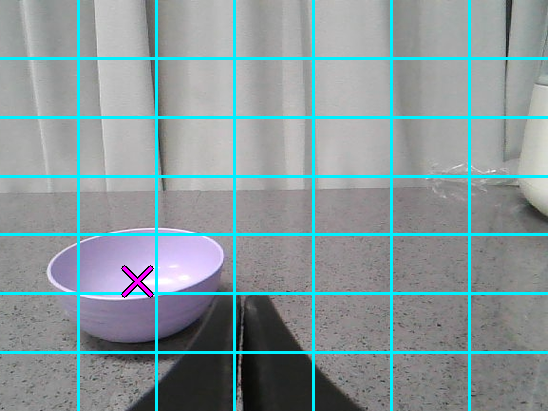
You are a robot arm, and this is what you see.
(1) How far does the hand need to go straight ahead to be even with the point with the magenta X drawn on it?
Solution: ~26.6 cm
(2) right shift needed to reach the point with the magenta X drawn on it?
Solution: no
